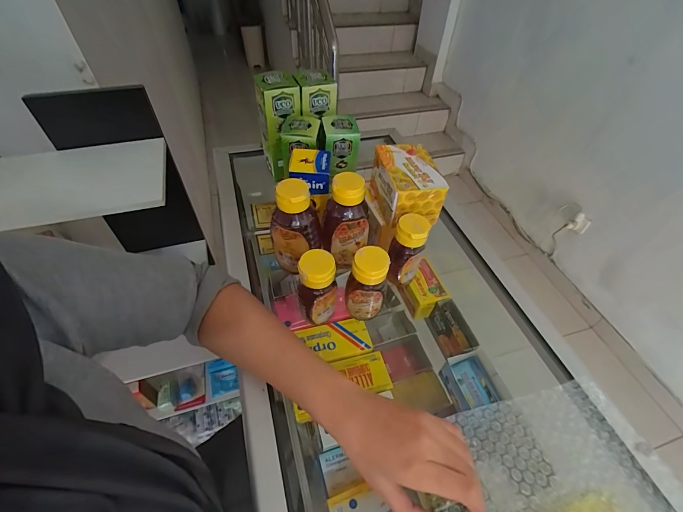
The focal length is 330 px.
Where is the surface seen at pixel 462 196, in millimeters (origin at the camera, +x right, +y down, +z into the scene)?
(800, -395, 2197)

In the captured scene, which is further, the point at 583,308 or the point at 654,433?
the point at 583,308

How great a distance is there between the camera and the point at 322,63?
172.8 cm

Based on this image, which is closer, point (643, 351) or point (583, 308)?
point (643, 351)

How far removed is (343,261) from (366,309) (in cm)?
9.3

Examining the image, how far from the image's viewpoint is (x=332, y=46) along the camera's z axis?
135.1 centimetres

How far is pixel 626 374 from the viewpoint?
4.725 feet

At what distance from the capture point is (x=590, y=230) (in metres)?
1.479

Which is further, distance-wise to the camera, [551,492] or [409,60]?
[409,60]

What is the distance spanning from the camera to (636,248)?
1330mm

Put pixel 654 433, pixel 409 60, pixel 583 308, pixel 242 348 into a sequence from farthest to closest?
pixel 409 60 → pixel 583 308 → pixel 654 433 → pixel 242 348

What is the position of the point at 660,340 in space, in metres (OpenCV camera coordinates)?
(1.265, 0.335, 1.316)

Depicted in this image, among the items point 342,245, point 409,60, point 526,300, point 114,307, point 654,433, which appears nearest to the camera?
point 114,307

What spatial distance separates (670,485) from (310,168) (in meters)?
0.498

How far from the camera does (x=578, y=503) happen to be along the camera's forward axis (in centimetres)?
30.4

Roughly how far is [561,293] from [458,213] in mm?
777

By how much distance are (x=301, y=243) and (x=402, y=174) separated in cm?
15.5

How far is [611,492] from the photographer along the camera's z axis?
0.311 metres

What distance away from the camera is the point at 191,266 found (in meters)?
0.371

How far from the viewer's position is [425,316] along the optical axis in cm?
65.2

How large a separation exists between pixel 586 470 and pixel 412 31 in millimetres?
2723

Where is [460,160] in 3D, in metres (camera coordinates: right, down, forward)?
(0.780, -0.629, 2.176)

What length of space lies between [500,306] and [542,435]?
134.0 centimetres
